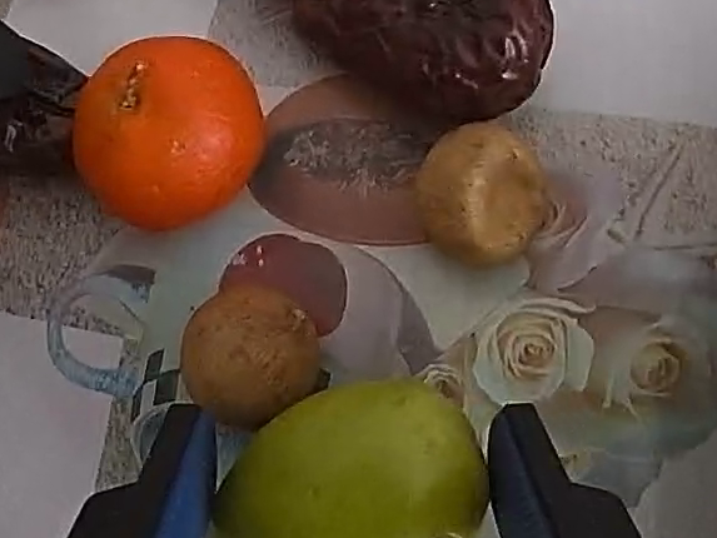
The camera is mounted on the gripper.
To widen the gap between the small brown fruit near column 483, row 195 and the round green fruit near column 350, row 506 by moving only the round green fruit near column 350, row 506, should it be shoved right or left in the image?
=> Left.
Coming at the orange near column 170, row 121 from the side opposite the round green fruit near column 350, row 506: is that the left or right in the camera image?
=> Left.
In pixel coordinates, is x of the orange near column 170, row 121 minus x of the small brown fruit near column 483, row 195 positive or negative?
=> Negative.
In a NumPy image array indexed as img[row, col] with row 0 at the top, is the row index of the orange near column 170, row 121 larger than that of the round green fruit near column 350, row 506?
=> No.
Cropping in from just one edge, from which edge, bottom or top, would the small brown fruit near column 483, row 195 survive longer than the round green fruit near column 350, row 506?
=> Bottom.
